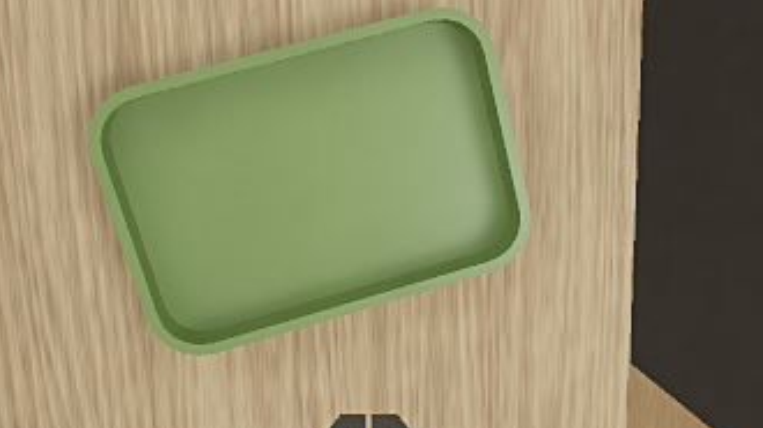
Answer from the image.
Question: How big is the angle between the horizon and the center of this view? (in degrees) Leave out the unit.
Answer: 76

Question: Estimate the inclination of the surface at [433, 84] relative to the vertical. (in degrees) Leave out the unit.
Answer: 90

